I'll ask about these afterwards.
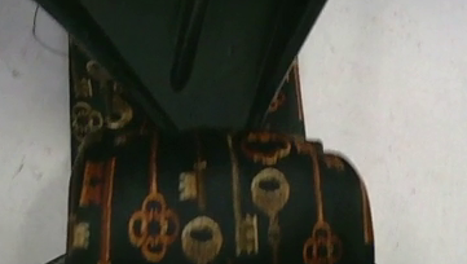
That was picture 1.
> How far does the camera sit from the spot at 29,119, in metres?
around 0.172 metres
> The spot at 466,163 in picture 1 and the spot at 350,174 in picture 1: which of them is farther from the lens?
the spot at 466,163 in picture 1
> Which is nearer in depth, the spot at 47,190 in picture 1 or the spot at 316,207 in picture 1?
the spot at 316,207 in picture 1
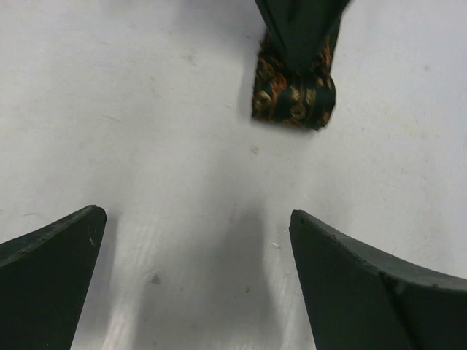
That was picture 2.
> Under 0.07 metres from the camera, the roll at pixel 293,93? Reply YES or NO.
NO
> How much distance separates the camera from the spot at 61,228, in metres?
around 0.106 metres
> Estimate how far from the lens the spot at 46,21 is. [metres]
around 0.191 metres
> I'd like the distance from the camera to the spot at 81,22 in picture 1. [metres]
around 0.117 metres
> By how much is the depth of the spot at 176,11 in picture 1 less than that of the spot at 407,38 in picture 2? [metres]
0.120 metres
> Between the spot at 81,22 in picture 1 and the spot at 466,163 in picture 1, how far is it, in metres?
around 0.144 metres
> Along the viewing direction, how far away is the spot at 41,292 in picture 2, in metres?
around 0.090 metres
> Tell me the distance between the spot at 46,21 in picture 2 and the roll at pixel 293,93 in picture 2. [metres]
around 0.162 metres
